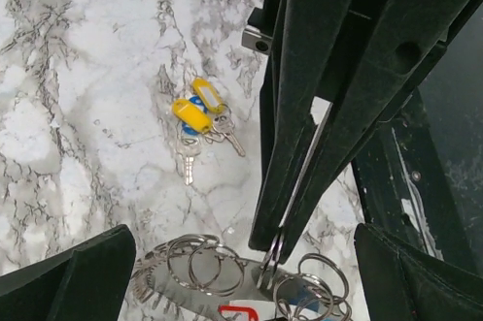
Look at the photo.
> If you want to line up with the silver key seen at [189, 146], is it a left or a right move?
left
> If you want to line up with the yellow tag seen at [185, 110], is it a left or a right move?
left
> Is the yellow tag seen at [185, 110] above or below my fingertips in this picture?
above
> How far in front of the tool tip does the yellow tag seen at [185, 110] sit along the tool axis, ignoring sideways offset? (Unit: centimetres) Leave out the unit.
23.4
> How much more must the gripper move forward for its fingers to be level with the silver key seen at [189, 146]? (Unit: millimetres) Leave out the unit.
198
